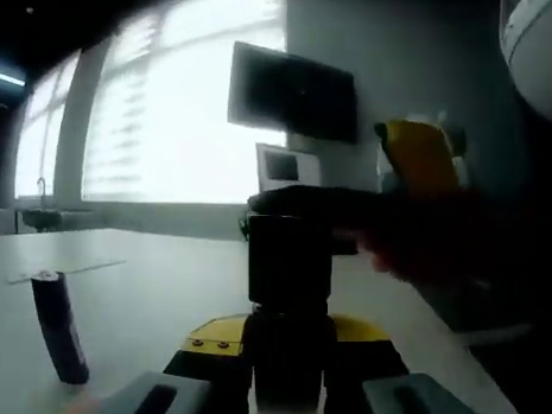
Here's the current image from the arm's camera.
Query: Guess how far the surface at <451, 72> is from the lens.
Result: Estimated at 100.5 cm.
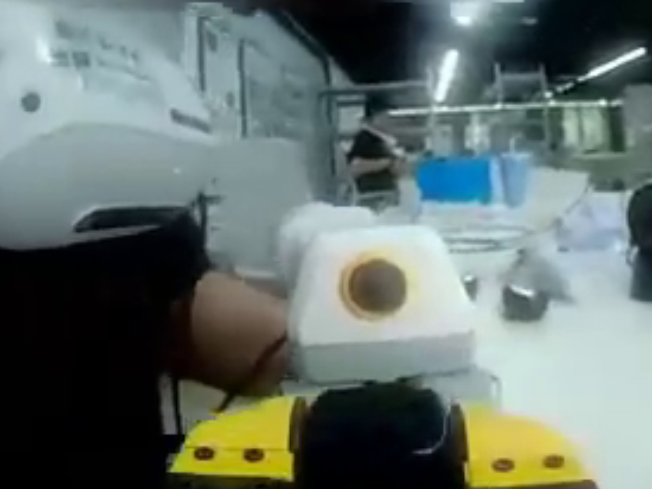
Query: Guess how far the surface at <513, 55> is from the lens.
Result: Estimated at 500.7 cm.
